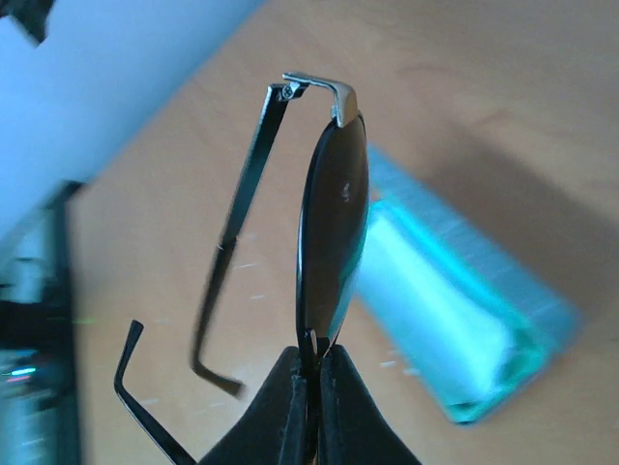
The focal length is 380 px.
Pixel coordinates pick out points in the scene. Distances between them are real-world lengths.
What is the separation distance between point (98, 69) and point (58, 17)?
0.267ft

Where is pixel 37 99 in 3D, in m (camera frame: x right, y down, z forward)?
(-0.425, -0.205, 0.585)

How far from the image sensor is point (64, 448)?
0.41 metres

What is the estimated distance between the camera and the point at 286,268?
0.35 m

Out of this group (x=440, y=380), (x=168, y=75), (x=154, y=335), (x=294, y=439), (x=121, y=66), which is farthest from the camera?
(x=168, y=75)

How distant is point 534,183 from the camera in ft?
0.86

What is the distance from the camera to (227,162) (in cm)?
45.8

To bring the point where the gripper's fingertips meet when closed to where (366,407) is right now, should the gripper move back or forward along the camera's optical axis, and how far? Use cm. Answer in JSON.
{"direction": "back", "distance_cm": 3.3}

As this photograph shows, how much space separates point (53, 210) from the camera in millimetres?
668

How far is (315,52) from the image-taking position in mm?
450

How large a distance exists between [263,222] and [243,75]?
0.24 m

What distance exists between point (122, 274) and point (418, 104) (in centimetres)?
40.6

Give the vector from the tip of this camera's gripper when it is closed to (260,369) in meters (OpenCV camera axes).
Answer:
(-0.043, 0.085, 0.226)

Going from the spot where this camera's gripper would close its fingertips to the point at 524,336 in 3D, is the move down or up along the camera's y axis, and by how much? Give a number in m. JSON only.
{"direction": "down", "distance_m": 0.028}

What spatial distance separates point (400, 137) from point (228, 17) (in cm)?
44.8

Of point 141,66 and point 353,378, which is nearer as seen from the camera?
point 353,378

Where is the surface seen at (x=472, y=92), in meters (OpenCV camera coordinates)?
(0.137, -0.116, 0.315)

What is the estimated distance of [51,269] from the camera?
57.8 centimetres

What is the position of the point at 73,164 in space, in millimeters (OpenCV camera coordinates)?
(-427, -120, 678)

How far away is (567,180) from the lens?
251 mm

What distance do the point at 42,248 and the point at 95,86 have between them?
0.28 meters

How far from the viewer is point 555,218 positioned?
9.69 inches

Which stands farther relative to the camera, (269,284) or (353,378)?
(269,284)

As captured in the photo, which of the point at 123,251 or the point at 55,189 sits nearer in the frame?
the point at 123,251

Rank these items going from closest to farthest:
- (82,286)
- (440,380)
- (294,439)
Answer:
(294,439) < (440,380) < (82,286)

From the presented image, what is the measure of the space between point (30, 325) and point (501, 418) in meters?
0.52

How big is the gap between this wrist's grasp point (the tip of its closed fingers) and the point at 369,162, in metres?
0.17
